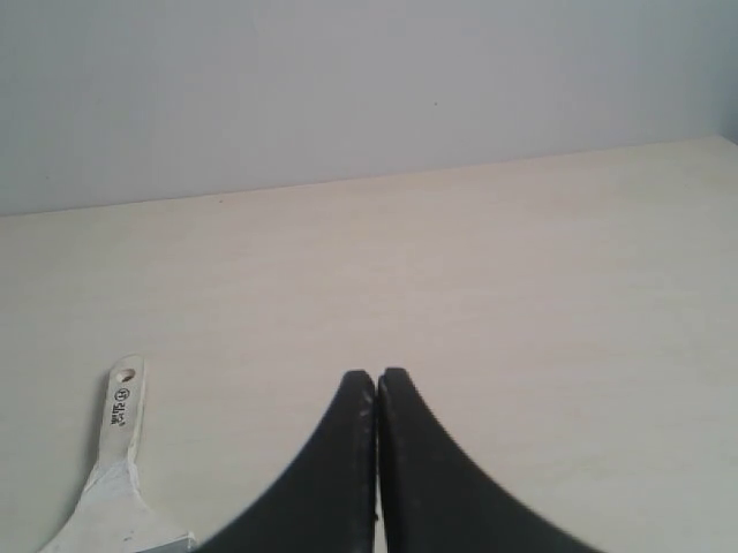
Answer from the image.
Q: How far back from the lens is the brush handle @ (119, 415) (m)? No need to be exact. Tell me briefly.
A: The distance from the camera to the brush handle @ (119, 415) is 0.38 m.
Q: depth from camera for the surface at (155, 220)
Answer in m. No need to be exact. Tell me briefly.
A: In camera coordinates, the surface at (155, 220) has a depth of 0.63 m.
Q: what's the real distance the surface at (595, 305) to the surface at (336, 313)
Answer in m. No need to be exact. Tell me briefly.
A: Measured in 3D, the distance from the surface at (595, 305) to the surface at (336, 313) is 0.20 m.
